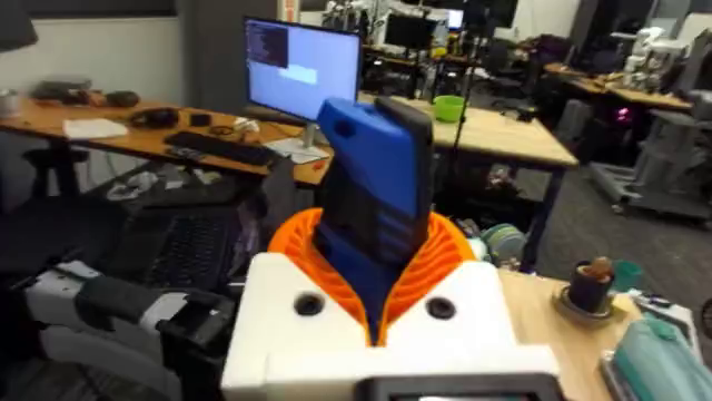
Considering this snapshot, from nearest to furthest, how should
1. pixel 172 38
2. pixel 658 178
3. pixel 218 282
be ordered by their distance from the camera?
pixel 218 282
pixel 172 38
pixel 658 178

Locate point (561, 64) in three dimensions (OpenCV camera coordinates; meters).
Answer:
(3.129, -2.038, 6.348)

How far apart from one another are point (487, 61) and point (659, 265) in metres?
4.85

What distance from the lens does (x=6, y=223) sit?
1580 millimetres

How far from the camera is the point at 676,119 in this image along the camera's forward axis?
12.192 ft

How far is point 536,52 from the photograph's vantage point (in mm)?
6243

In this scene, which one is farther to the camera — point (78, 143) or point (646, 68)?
point (646, 68)

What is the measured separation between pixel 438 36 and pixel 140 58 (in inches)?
156.77

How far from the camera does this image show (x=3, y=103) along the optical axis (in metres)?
1.67

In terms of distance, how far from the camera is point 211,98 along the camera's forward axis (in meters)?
3.64

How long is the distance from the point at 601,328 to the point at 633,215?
11.611 ft

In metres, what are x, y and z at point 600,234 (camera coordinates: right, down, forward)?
(1.945, 0.325, 3.304)

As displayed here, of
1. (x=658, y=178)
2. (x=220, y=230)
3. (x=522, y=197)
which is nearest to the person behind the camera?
(x=220, y=230)

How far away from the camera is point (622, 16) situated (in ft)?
19.54

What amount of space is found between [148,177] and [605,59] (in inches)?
241.21

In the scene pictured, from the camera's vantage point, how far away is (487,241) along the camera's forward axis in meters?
1.21

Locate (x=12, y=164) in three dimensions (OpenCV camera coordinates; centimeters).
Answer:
(-168.1, -14.6, 196.2)

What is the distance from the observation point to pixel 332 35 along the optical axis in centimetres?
149.6

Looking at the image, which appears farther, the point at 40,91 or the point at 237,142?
the point at 40,91

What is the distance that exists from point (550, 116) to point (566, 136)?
768 millimetres

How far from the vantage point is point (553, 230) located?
10.770 feet

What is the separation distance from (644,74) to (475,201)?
164.70 inches

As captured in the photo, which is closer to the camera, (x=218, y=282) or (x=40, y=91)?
(x=218, y=282)
